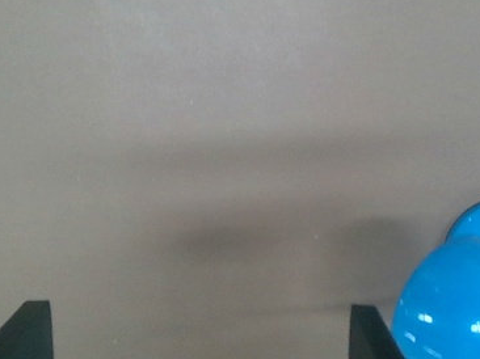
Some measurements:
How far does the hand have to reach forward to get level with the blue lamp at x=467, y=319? approximately 16 cm
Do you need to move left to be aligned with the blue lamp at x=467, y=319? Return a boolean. false
